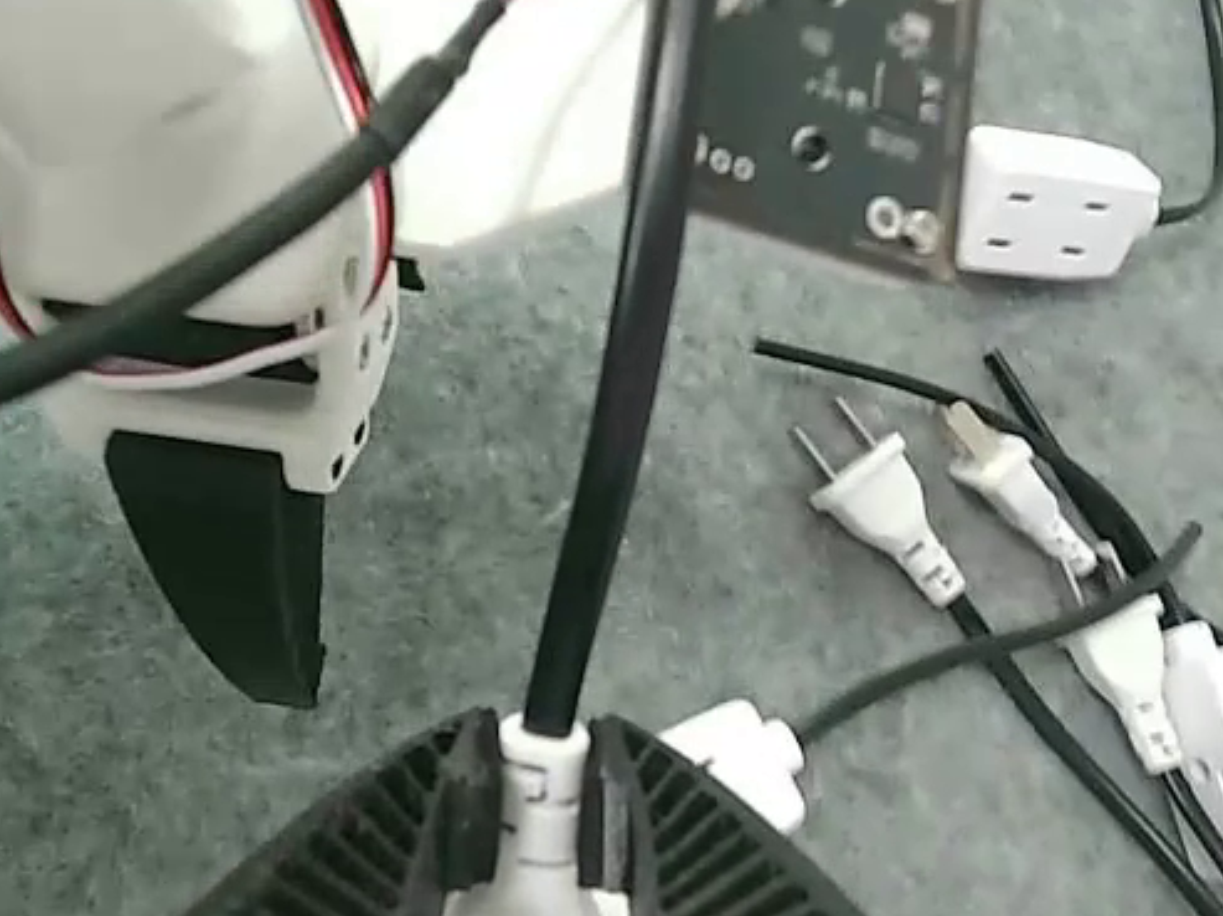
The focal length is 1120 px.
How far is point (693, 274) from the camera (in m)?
0.263
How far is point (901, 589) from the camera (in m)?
0.257
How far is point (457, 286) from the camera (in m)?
0.246
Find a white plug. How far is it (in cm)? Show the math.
Location: (1058, 209)
Opposite edges: (1053, 280), (1066, 137)
Apparent span = sqrt((1066 - 1053)^2 + (280 - 137)^2) = 144 px
Actual span: about 3.3 cm
Depth = focal length * actual span / apparent span = 1120 * 3.3 / 144 = 25.7 cm
